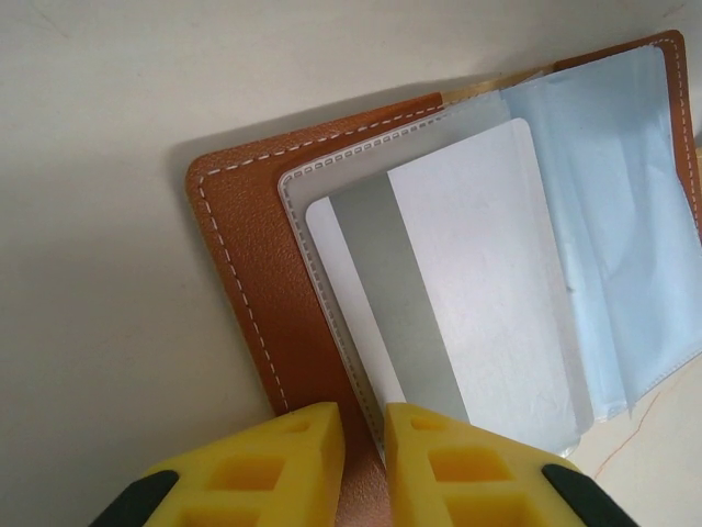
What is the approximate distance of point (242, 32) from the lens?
8.1cm

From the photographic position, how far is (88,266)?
73 mm

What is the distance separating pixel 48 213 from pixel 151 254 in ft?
0.055

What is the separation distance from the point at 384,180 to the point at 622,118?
0.264ft

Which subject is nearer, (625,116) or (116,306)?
(116,306)

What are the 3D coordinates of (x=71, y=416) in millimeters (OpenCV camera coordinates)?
(-48, 27, 74)

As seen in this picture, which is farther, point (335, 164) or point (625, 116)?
point (625, 116)

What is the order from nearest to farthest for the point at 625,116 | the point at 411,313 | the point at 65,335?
the point at 65,335, the point at 411,313, the point at 625,116

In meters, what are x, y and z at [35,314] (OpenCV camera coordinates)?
(-0.052, 0.008, 0.070)

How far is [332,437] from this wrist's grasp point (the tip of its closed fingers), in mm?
11

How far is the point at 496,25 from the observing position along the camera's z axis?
0.110m

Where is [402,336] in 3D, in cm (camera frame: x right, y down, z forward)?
(1.1, 1.6, 9.6)

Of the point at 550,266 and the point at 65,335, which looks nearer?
the point at 65,335

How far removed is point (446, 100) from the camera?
102 millimetres

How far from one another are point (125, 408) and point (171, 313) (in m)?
0.019

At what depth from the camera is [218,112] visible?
0.081 meters

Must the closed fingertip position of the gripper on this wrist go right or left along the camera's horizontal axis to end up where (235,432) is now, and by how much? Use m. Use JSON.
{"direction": "left", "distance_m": 0.025}

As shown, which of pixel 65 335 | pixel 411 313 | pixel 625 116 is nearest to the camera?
pixel 65 335

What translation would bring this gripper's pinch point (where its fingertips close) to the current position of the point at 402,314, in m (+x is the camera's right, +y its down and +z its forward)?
(0.010, -0.023, 0.002)

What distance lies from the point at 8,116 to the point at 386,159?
2.62 inches

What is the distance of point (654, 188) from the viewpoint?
132 mm

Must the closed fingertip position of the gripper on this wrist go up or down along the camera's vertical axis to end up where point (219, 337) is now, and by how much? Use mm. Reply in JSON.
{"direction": "up", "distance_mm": 20}

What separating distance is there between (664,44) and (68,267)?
172 mm

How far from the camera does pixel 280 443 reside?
0.072m

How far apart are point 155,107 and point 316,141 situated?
0.030m

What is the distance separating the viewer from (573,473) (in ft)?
0.200

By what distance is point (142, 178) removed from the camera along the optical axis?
0.249 feet
